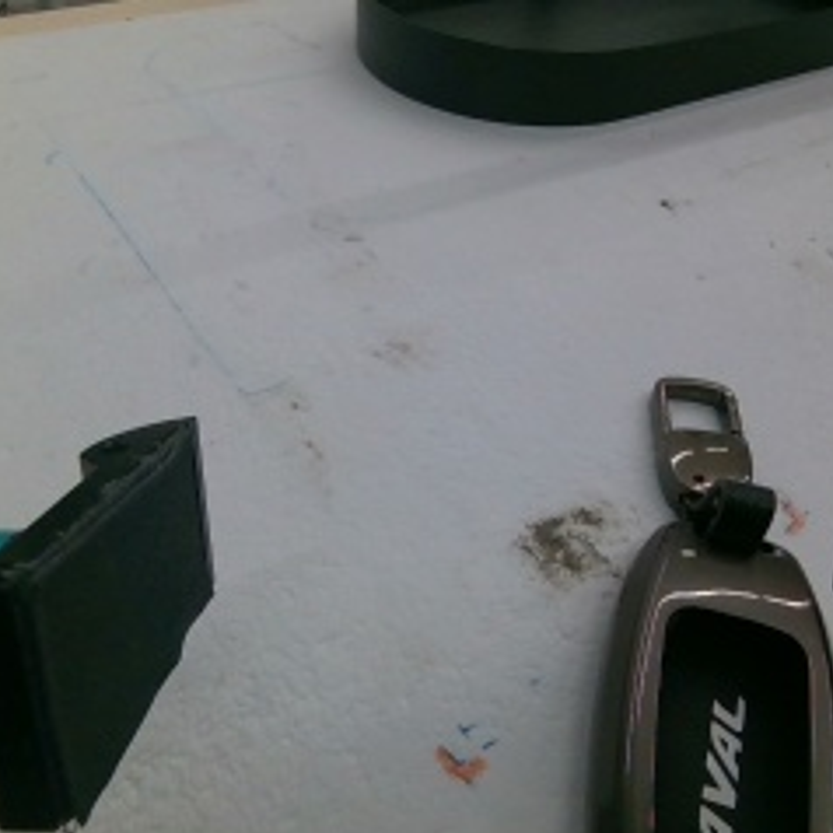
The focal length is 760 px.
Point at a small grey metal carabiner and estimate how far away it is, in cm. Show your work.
Location: (701, 456)
Endpoints: (655, 448), (742, 437)
Span in pixels = √((742 - 655)² + (448 - 437)²) = 88 px
True span ≈ 2.3 cm
Depth = focal length × true span / span in pixels = 760 × 2.3 / 88 = 19.9 cm
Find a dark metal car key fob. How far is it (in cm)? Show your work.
Location: (719, 757)
Endpoints: (617, 609), (817, 609)
Span in pixels = 817 - 617 = 200 px
True span ≈ 3.7 cm
Depth = focal length × true span / span in pixels = 760 × 3.7 / 200 = 14.1 cm
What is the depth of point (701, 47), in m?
0.320
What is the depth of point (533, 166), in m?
0.289
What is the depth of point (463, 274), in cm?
23.8
